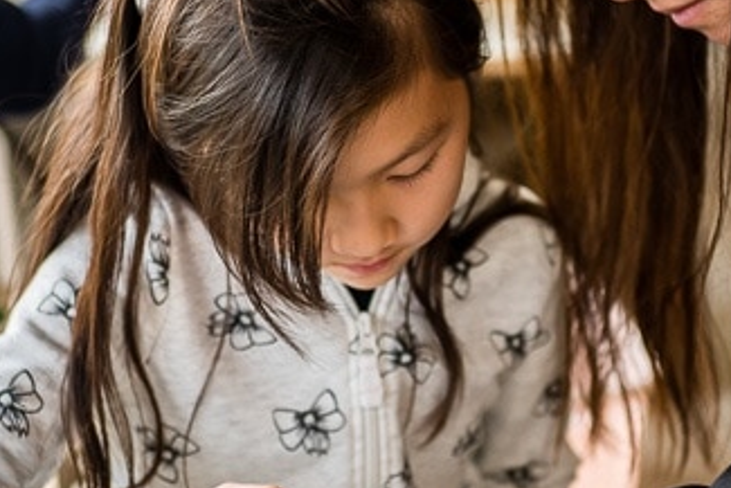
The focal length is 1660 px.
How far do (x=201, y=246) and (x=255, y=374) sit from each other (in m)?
0.12

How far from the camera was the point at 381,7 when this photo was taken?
1.20 meters

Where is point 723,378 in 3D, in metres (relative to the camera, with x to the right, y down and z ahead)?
(0.38, 0.14, 1.77)

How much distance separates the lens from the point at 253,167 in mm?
1200

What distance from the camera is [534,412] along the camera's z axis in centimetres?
147

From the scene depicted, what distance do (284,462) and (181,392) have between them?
106 mm

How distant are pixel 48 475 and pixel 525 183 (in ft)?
1.84

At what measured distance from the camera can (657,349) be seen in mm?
1538

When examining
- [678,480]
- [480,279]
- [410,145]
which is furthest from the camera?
[678,480]

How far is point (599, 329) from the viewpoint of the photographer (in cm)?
151

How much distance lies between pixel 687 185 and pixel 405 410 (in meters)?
0.33

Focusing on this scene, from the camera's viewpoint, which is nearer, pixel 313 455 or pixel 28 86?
pixel 313 455

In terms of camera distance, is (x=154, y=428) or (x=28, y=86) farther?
(x=28, y=86)

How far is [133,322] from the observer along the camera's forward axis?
1355 millimetres

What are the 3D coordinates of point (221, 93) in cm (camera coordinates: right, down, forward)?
(-10, -11, 119)

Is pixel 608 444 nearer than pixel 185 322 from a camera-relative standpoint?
No

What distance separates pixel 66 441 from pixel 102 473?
39mm

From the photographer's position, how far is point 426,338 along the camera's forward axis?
1.42 m

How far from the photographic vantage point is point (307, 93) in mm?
1168

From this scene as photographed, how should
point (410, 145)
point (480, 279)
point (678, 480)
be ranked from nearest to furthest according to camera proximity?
point (410, 145) < point (480, 279) < point (678, 480)

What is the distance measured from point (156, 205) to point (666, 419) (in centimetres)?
58

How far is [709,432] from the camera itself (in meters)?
1.65

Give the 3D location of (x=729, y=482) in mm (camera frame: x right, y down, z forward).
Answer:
(211, 138, 958)
